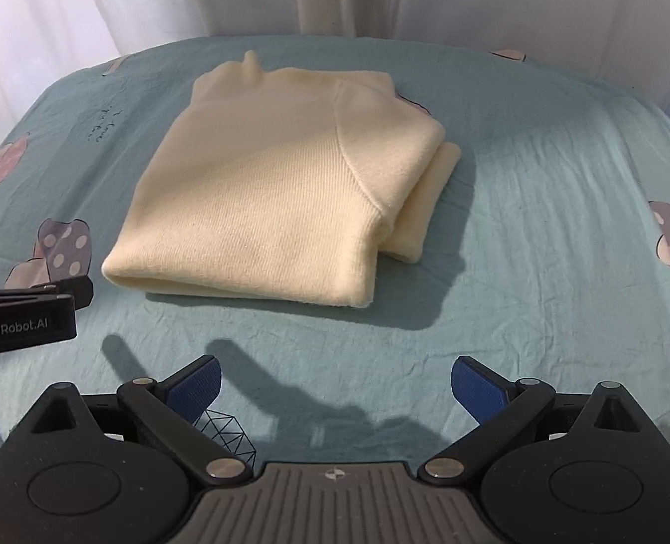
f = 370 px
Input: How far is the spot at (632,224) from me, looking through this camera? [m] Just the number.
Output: 0.248
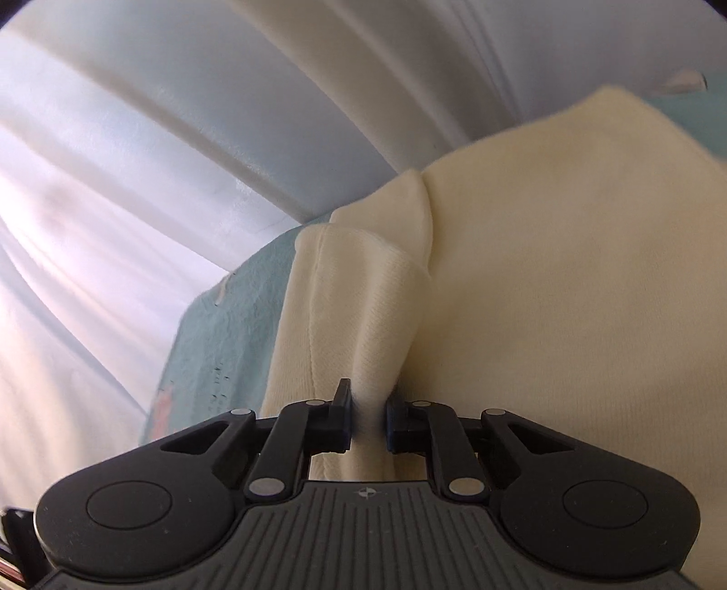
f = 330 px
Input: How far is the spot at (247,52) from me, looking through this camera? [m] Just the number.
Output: 0.266
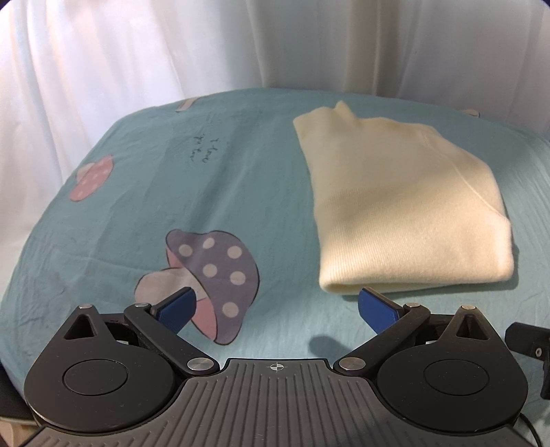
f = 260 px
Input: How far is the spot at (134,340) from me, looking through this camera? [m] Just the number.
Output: 0.081
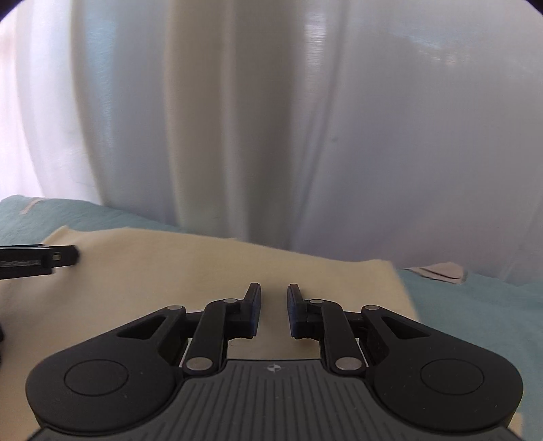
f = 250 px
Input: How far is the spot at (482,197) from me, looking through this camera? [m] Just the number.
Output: 0.262
